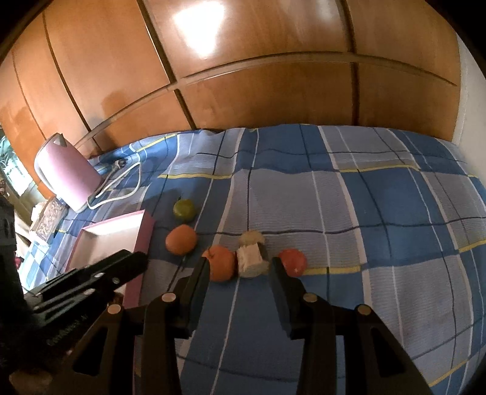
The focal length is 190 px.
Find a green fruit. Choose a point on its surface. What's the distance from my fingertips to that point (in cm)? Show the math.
Where the fingertips would meet: pixel (240, 263), depth ≈ 12.9 cm
Green fruit: pixel (184, 210), depth ≈ 25.2 cm
Forward = object depth - fingertip depth = 25.2 - 12.9 = 12.3 cm
Right of the fingertips ≈ -7.7 cm
Down from the fingertips ≈ -3.9 cm
Straight-line distance = √(forward² + right² + down²) = √(12.3² + (-7.7)² + (-3.9)²) = 15.0 cm
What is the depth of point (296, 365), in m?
0.115
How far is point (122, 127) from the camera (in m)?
0.430
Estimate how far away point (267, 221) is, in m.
0.222
